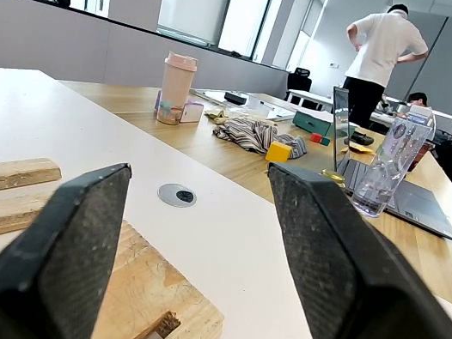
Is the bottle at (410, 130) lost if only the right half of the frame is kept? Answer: no
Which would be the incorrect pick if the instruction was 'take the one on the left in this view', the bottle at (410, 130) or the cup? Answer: the bottle
